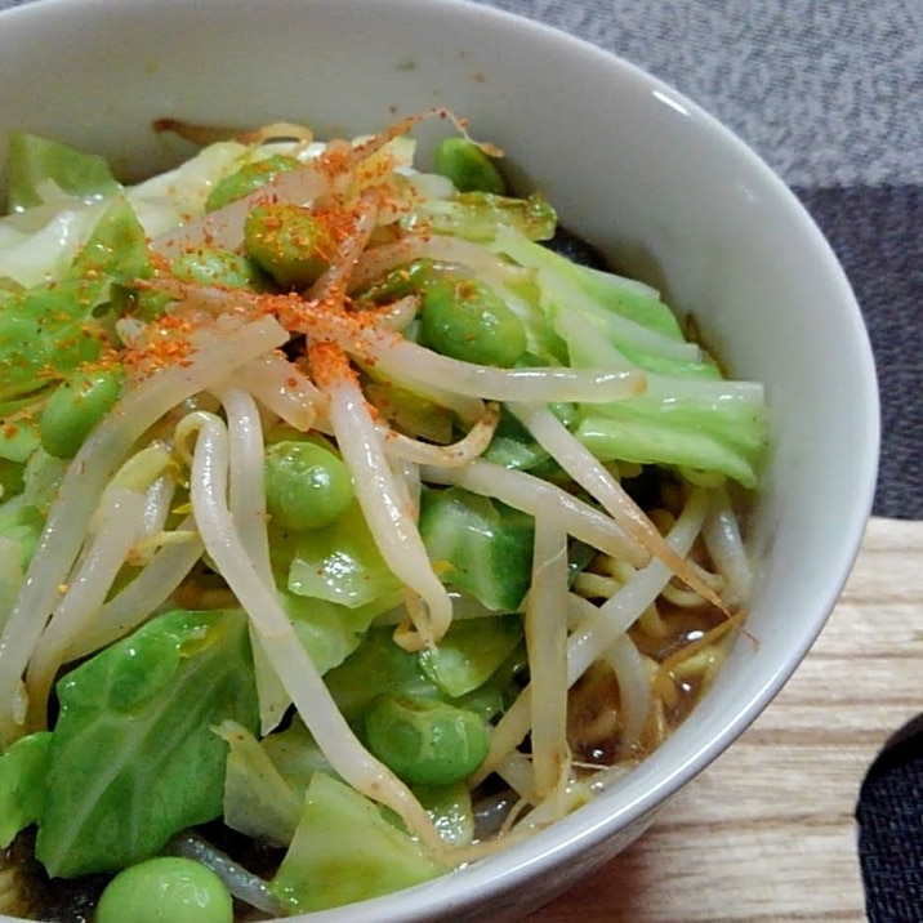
Input: Judging by the image, how wide do you think the green edamame bean at <426, 739> is? In m, please.
Output: Roughly 0.009 meters
Input: How long is the green edamame bean at <426, 739> in reality? In m, please.
Output: Roughly 0.013 meters
Input: What's the camera depth reading for the green edamame bean at <426, 739>? In m, please.
Output: Roughly 0.190 meters
